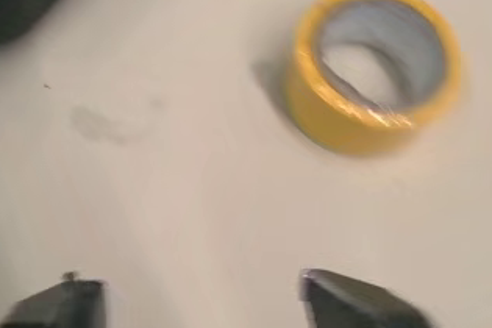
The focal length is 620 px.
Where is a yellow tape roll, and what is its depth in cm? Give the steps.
Location: (374, 63)
Endpoints: (305, 132), (429, 8)
Size in pixels = sqrt((429 - 305)^2 + (132 - 8)^2) = 175 px
True size ≈ 4.6 cm
Depth = focal length * true size / size in pixels = 620 * 4.6 / 175 = 16.3 cm
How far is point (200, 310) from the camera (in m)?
0.15
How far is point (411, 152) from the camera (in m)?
0.17
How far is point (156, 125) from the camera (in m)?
0.17
